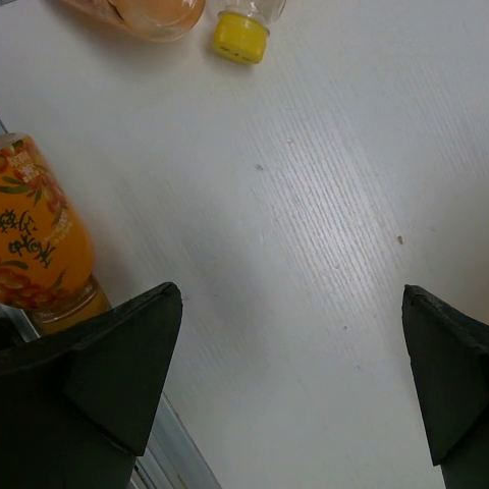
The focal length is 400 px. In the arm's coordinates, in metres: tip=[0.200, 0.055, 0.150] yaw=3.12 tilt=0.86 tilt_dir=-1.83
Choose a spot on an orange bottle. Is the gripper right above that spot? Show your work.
Orange bottle: pixel (39, 247)
Where the gripper would land: (246, 261)
Offset right in the picture ≈ -0.112 m
Offset up in the picture ≈ 0.015 m
Picture right, in the arm's axes = (cos(yaw), sin(yaw)) = (cos(3.12), sin(3.12)) = (-1.000, 0.022)
Picture up, in the arm's axes = (-sin(yaw), cos(yaw)) = (-0.022, -1.000)
Move = offset right · picture right + offset up · picture up = -0.112 · (-1.000, 0.022) + 0.015 · (-0.022, -1.000) = (0.112, -0.017) m
Target = tip + move = (0.200, 0.055) + (0.112, -0.017) = (0.312, 0.038) m
Distance to move = √(0.112² + (-0.017)²) = 0.113 m
Lined up (within 0.02 m)? 0.113 ≥ 0.02, so no
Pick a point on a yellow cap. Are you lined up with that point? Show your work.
Yellow cap: pixel (240, 36)
Where the gripper would land: (246, 261)
Offset right in the picture ≈ -0.007 m
Offset up in the picture ≈ 0.141 m
Picture right, in the arm's axes = (cos(yaw), sin(yaw)) = (cos(3.12), sin(3.12)) = (-1.000, 0.022)
Picture up, in the arm's axes = (-sin(yaw), cos(yaw)) = (-0.022, -1.000)
Move = offset right · picture right + offset up · picture up = -0.007 · (-1.000, 0.022) + 0.141 · (-0.022, -1.000) = (0.004, -0.141) m
Target = tip + move = (0.200, 0.055) + (0.004, -0.141) = (0.204, -0.086) m
Distance to move = √(0.004² + (-0.141)²) = 0.141 m
Lined up (within 0.02 m)? 0.141 ≥ 0.02, so no
